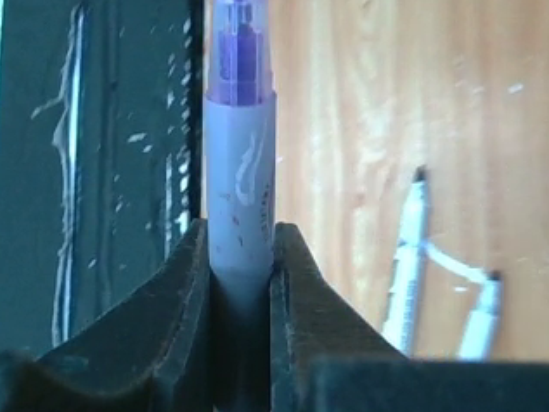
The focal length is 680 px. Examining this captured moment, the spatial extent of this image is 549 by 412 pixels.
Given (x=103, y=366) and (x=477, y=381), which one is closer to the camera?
(x=477, y=381)

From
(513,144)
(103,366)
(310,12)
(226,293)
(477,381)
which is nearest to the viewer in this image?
(477,381)

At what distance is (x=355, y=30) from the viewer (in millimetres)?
294

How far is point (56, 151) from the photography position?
342 mm

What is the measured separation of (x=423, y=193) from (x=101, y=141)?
16.2 cm

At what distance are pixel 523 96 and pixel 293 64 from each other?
0.329ft

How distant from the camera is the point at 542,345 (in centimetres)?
24.9

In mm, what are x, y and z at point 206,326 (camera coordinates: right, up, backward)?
(-10, -17, -100)

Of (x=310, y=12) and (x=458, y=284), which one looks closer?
(x=458, y=284)

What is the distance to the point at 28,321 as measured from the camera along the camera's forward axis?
334 millimetres

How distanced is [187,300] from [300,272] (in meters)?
0.02

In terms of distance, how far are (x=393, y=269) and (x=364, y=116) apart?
0.07 meters

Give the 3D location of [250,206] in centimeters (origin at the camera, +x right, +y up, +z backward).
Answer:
(-0.4, 0.0, -10.5)

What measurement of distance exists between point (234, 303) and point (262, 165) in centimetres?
2.4

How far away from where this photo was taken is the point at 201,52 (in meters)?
0.32

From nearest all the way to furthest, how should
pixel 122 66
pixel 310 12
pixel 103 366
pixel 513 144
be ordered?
pixel 103 366
pixel 513 144
pixel 310 12
pixel 122 66

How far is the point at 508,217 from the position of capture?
0.26 meters

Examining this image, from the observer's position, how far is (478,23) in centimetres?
27.3

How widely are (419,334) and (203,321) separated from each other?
7.33 inches

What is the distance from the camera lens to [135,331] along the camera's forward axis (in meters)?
0.09

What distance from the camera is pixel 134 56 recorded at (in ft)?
1.10

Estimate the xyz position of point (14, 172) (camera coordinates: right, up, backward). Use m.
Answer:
(-0.135, 0.018, -0.350)

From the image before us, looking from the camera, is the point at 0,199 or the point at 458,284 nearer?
the point at 458,284
